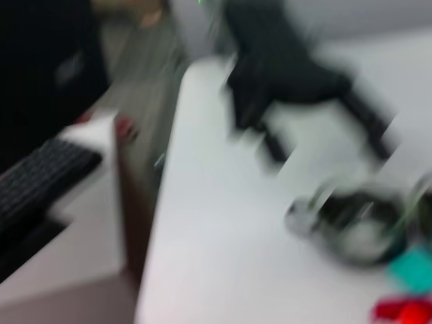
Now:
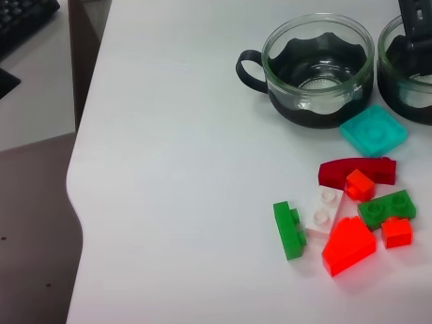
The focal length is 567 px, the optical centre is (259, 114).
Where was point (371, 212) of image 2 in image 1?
out of view
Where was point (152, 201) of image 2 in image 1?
out of view
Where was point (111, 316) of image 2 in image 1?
out of view
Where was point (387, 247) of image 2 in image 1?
out of view
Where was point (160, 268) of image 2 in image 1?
out of view
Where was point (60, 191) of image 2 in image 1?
out of view
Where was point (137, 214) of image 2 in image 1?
out of view
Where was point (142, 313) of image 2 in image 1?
out of view
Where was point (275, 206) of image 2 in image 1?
out of view
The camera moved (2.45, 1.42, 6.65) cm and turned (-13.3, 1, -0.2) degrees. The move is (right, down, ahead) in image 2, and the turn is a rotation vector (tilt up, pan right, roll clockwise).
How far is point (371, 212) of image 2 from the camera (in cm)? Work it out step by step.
In image 1: out of view, so can't triangulate
Estimated depth ≈ 33.6 cm
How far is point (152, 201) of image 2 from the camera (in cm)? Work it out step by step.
In image 1: out of view, so can't triangulate
Estimated depth ≈ 37.8 cm
